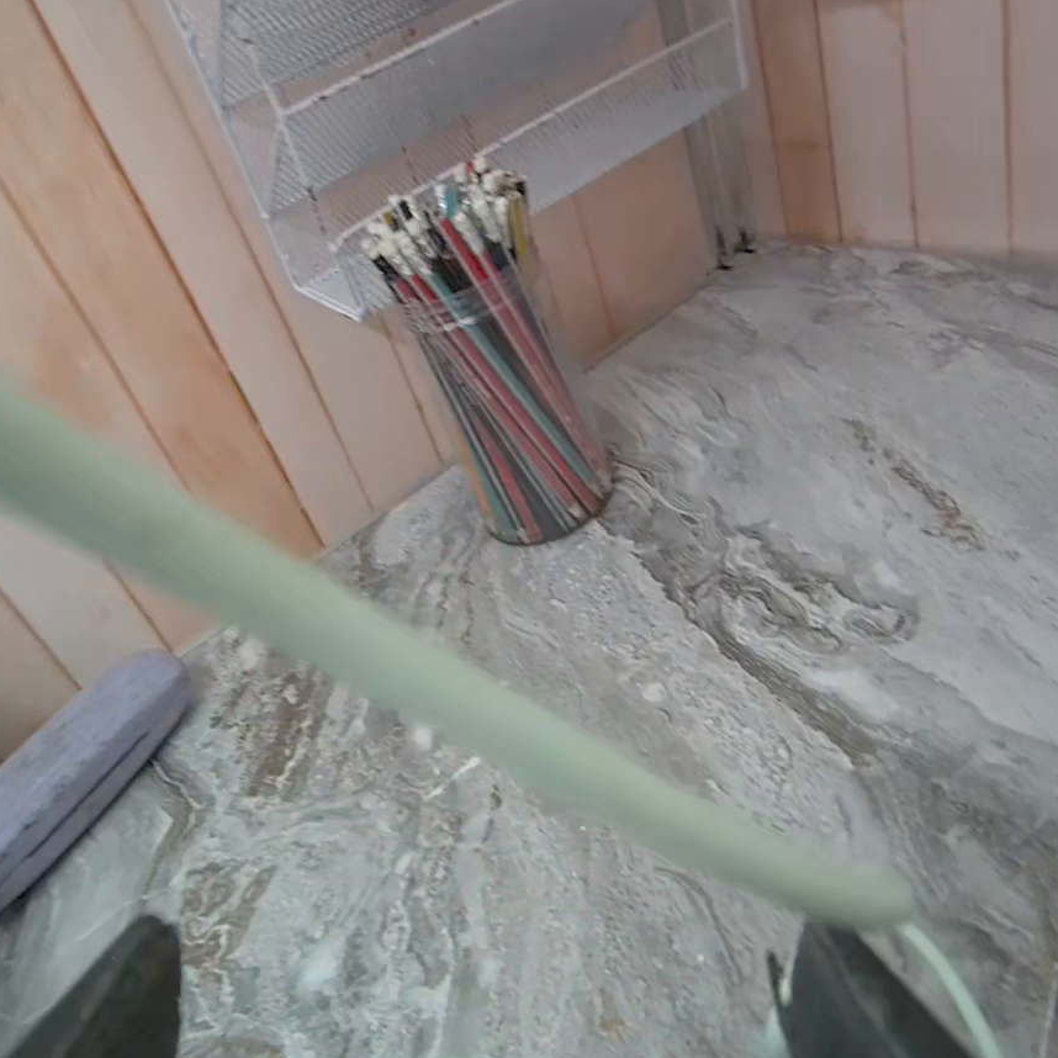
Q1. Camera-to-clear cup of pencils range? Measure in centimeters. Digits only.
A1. 41.1

